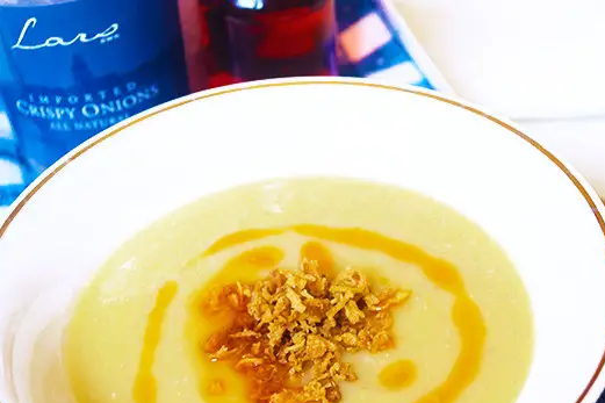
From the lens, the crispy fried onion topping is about 465 mm away.
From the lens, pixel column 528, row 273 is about 489 mm away.
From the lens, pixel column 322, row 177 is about 543 mm away.
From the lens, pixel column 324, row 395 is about 444 mm away.
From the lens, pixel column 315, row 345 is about 458 mm away.
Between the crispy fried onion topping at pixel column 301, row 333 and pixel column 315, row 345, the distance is 9 mm.
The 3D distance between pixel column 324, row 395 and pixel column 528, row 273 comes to 91 mm.
